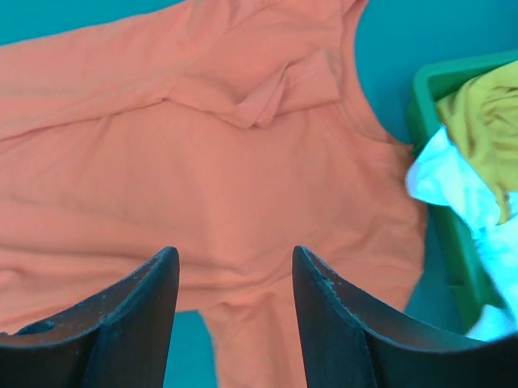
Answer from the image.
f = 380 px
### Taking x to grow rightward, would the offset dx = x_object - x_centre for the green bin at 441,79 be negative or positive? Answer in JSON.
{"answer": "positive"}

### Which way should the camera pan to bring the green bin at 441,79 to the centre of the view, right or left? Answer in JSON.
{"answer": "right"}

